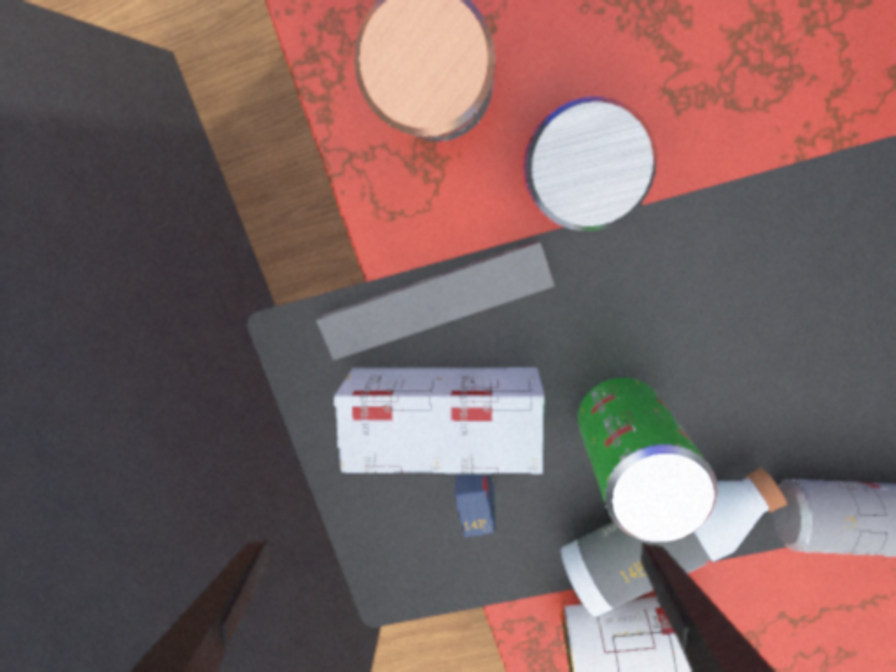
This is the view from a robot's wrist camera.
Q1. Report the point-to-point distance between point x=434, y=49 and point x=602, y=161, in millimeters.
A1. approximately 138 millimeters

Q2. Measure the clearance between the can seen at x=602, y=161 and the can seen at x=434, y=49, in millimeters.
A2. approximately 35 millimeters

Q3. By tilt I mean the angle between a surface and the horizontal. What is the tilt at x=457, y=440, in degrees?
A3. approximately 0°

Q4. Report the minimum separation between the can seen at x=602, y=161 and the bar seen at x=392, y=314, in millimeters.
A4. approximately 18 millimeters

